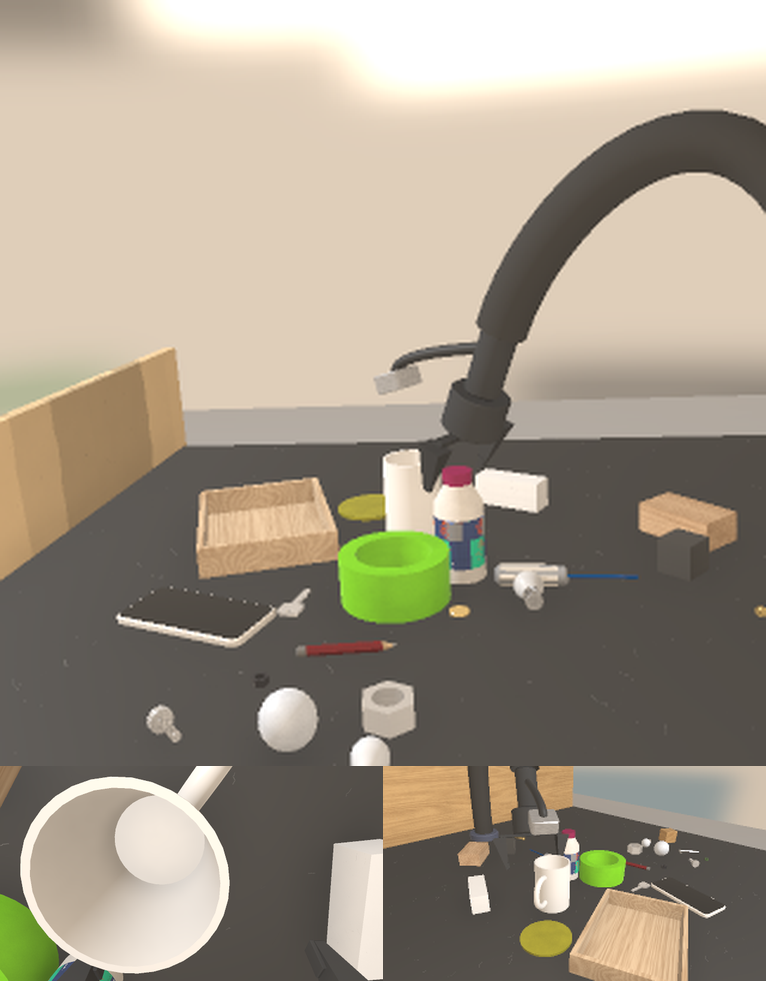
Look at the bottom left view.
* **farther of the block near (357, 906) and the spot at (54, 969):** the spot at (54, 969)
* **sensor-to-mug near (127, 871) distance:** 0.167 m
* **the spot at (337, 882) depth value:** 0.168 m
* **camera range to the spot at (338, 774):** 0.154 m
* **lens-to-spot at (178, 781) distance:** 0.155 m
